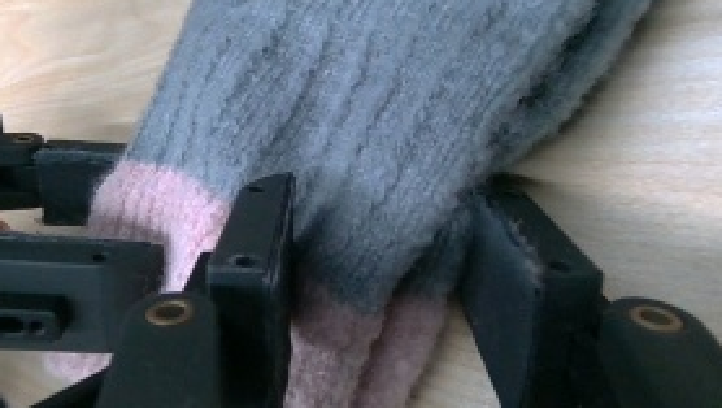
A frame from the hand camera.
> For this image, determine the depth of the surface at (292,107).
4.7 inches
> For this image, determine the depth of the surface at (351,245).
4.2 inches
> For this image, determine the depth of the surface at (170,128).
5.2 inches
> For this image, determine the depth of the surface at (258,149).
4.7 inches
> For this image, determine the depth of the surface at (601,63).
3.9 inches
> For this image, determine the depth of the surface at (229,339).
2.8 inches
